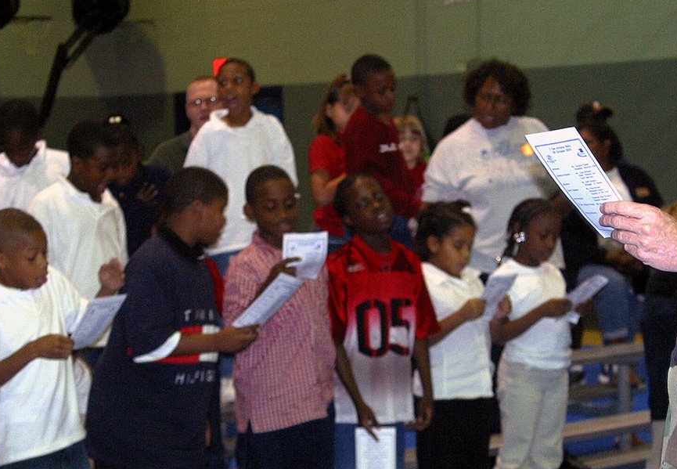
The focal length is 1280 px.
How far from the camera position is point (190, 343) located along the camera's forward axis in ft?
14.0

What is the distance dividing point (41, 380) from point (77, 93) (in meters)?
11.8

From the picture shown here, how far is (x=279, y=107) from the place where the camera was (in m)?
14.3

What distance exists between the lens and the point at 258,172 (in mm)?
4815

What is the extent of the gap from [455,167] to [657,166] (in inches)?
209

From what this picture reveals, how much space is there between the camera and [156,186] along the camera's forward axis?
6709mm

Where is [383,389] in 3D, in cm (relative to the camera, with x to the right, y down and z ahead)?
(18, 61, 502)

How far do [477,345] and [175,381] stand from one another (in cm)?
149

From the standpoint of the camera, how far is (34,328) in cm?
407

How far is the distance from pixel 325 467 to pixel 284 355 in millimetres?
457

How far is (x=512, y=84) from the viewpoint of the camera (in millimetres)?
6302

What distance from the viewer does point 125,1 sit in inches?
600

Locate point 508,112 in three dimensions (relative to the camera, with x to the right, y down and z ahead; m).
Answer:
(0.83, -0.60, 6.33)

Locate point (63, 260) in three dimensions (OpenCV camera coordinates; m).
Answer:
(-1.20, 0.11, 5.56)

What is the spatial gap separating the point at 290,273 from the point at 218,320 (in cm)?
33

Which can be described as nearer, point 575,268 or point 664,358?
point 664,358

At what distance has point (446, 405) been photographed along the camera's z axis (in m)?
5.24

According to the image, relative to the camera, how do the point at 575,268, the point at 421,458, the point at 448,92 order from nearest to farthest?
the point at 421,458, the point at 575,268, the point at 448,92

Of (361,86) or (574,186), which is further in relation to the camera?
(361,86)

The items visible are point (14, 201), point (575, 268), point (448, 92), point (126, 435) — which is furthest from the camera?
point (448, 92)

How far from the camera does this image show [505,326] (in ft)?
17.8

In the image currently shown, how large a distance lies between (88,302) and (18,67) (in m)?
11.3

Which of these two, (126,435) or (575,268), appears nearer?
(126,435)
